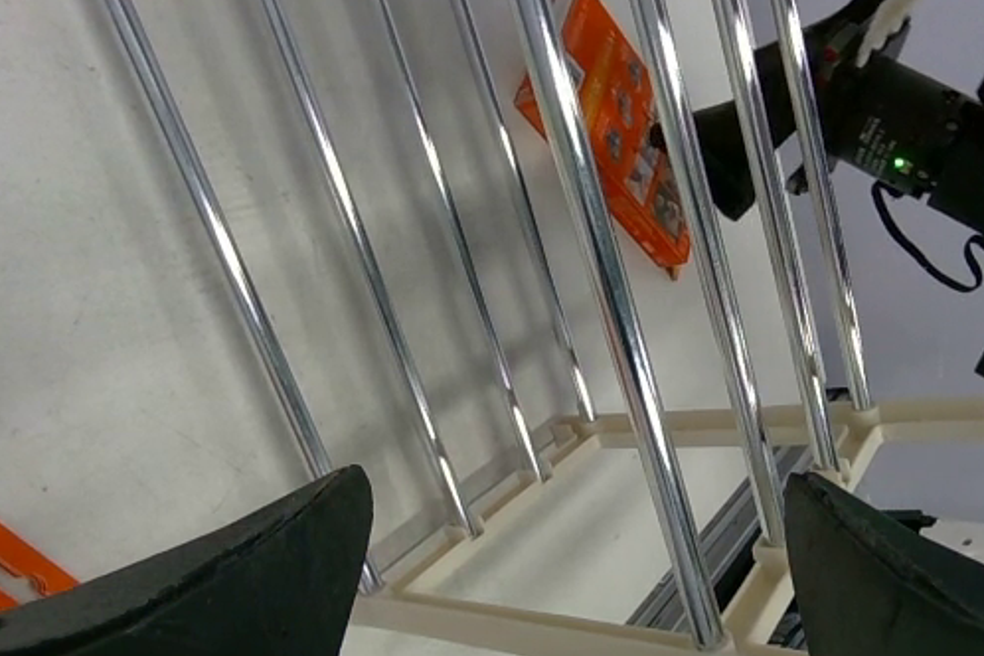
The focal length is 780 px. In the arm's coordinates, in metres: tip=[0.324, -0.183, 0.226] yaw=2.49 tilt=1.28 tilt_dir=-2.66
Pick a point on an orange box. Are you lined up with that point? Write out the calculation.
Orange box: pixel (607, 70)
Where the gripper would land if lowered vertically: (115, 495)
Error right in the picture ≈ 0.245 m
Error up in the picture ≈ 0.277 m
Picture right, in the arm's axes = (cos(yaw), sin(yaw)) = (cos(2.49), sin(2.49)) = (-0.795, 0.606)
Picture up, in the arm's axes = (-sin(yaw), cos(yaw)) = (-0.606, -0.795)
Move = error right × picture right + error up × picture up = 0.245 × (-0.795, 0.606) + 0.277 × (-0.606, -0.795) = (-0.363, -0.072) m
Goal = tip + move = (0.324, -0.183) + (-0.363, -0.072) = (-0.039, -0.255) m
Distance to move = √((-0.363)² + (-0.072)²) = 0.370 m
Lined up (within 0.02 m)? 0.370 ≥ 0.02, so no
